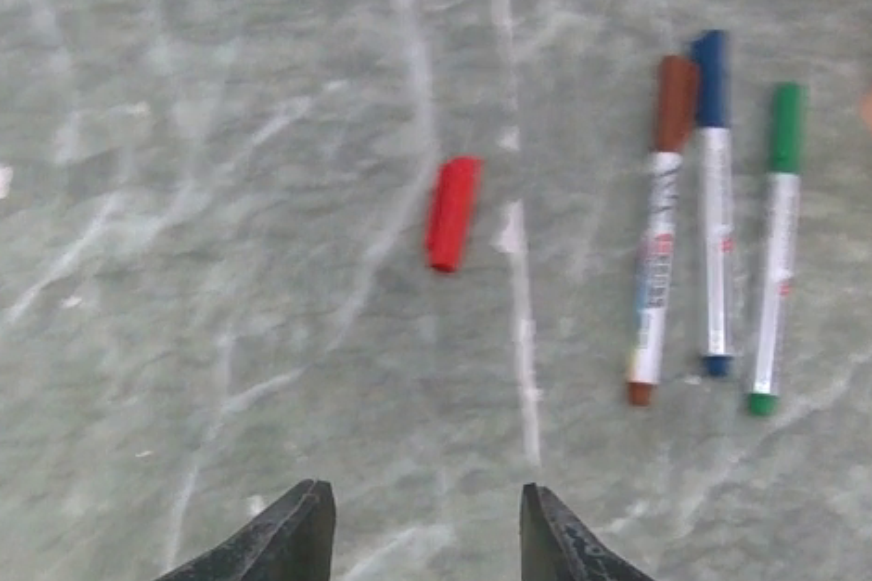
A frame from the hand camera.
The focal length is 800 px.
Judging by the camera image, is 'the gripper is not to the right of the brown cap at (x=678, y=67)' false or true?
true

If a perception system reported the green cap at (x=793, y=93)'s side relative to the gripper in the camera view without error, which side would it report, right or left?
right

